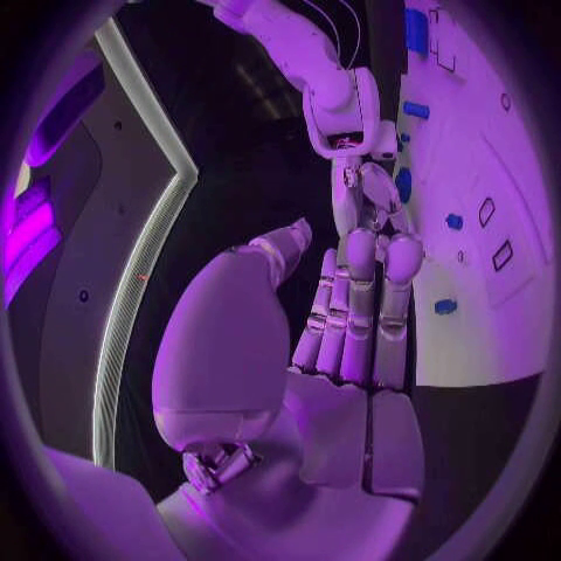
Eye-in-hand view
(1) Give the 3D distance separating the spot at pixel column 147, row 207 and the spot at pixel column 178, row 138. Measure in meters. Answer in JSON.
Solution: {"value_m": 0.441}
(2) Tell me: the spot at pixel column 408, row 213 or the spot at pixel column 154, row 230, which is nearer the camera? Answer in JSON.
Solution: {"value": "spot at pixel column 408, row 213"}
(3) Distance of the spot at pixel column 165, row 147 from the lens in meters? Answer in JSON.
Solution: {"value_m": 0.748}
